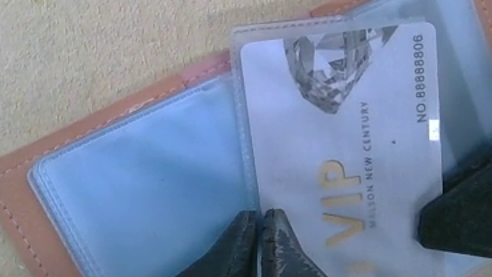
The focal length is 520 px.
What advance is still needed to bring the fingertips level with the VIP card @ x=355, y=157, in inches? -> Approximately 0.7 in.
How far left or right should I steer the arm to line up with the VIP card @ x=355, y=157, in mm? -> Right 28 mm.
